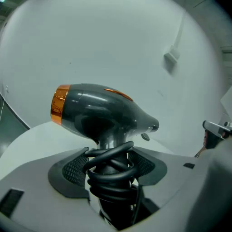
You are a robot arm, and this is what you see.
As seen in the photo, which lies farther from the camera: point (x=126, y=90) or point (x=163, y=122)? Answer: point (x=163, y=122)
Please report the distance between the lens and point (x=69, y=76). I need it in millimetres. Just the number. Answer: 331
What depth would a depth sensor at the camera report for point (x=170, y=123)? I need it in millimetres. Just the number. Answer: 510
